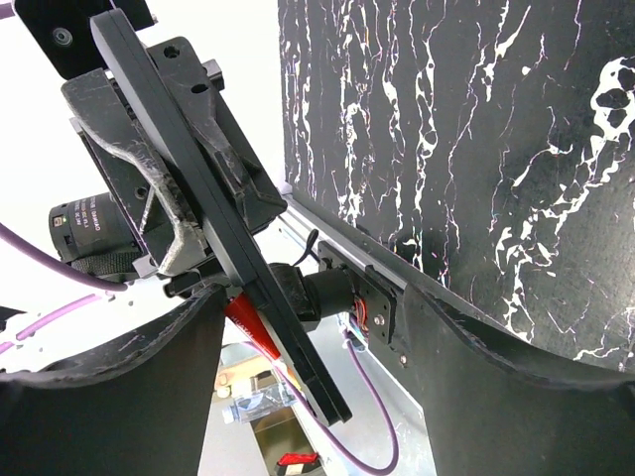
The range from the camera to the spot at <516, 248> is 29.7 centimetres.
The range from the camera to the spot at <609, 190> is 22.9 centimetres.
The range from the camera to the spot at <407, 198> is 40.9 centimetres.
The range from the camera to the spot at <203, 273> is 30.1 centimetres.
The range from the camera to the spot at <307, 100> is 58.3 centimetres.
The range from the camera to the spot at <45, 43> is 18.5 centimetres.
